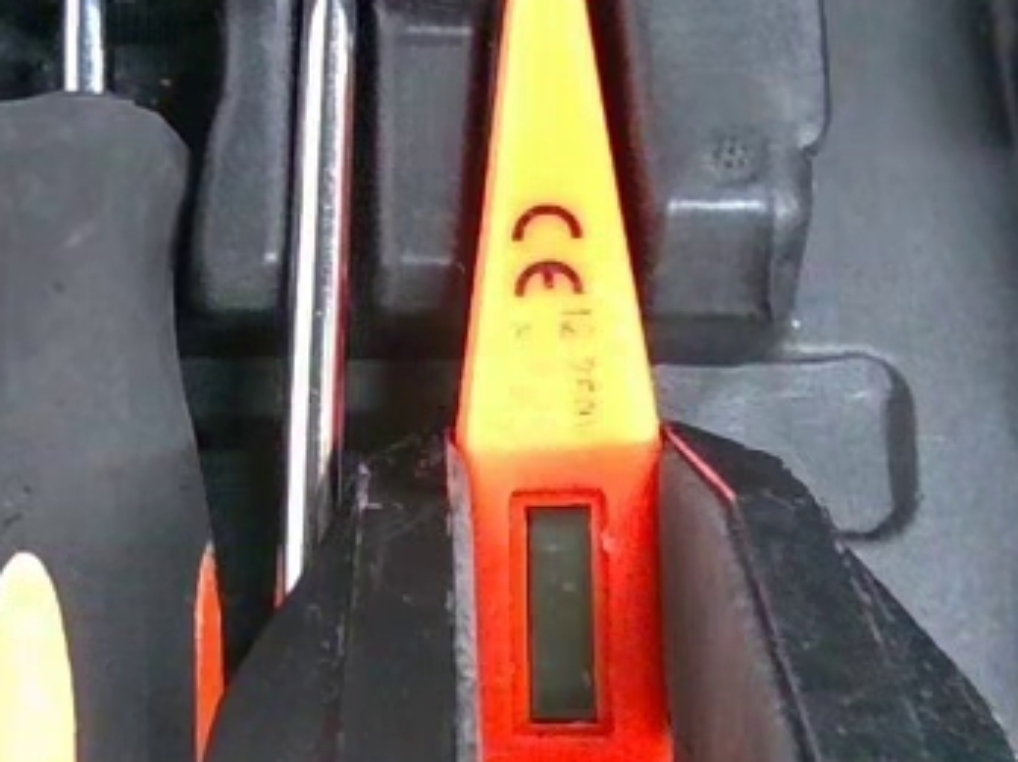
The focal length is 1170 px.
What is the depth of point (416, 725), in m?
0.063
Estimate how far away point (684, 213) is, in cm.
10.1
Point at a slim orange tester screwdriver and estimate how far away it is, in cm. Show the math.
Position in the image: (557, 551)
Edge pixels: (459, 416), (653, 410)
Span in the image = sqrt((653 - 459)^2 + (416 - 410)^2) = 194 px
Physical span: about 1.6 cm
Distance = focal length * physical span / span in the image = 1170 * 1.6 / 194 = 9.6 cm
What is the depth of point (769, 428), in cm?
11.7
